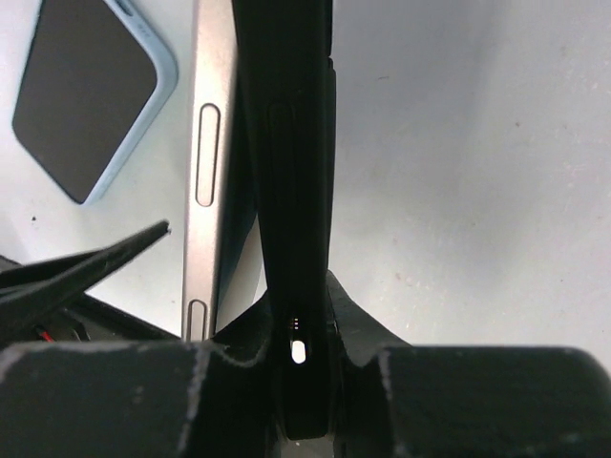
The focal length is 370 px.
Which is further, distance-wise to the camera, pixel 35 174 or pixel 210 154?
pixel 35 174

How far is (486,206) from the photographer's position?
0.155 metres

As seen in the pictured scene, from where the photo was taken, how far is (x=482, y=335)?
0.188 meters

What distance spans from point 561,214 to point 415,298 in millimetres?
78

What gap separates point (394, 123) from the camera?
155 mm

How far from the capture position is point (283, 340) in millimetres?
80

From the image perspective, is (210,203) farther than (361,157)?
No

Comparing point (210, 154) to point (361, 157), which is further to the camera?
point (361, 157)

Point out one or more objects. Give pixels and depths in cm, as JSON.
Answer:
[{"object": "light-blue phone case", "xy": [91, 91], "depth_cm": 21.0}]

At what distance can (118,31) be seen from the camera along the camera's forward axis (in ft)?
0.595

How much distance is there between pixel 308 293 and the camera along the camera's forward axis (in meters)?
0.076

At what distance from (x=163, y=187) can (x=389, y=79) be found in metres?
0.157

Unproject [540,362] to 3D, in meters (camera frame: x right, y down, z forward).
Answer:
(0.021, 0.012, 0.033)

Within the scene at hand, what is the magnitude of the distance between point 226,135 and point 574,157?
0.127 m

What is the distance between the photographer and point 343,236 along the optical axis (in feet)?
0.640

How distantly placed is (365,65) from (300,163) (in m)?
0.106

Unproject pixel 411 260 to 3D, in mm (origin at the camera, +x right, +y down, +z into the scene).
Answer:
(50, 15, 184)

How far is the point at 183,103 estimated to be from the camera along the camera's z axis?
19.7 cm
